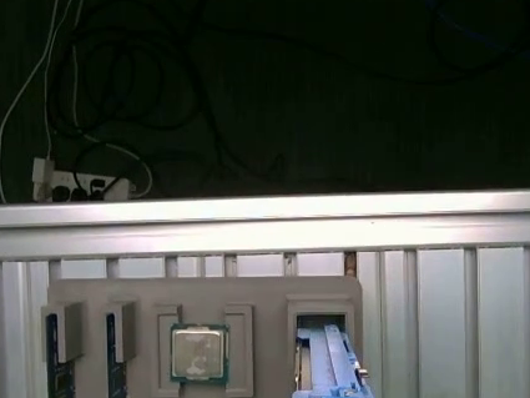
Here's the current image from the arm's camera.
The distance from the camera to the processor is 12.2 inches.
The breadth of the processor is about 1.4 inches.
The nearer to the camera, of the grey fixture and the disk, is the disk.
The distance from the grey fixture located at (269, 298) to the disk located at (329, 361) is 5.0 inches.
